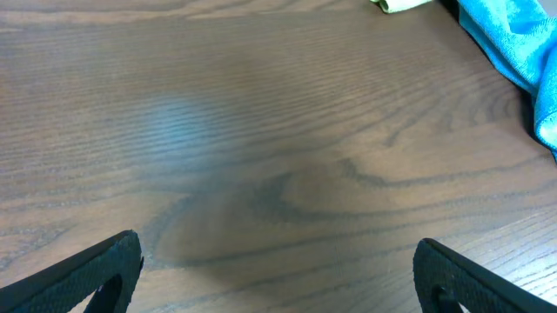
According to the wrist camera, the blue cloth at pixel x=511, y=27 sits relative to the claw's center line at 7 cm up.
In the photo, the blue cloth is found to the right of the gripper.
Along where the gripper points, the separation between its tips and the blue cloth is 29 cm.
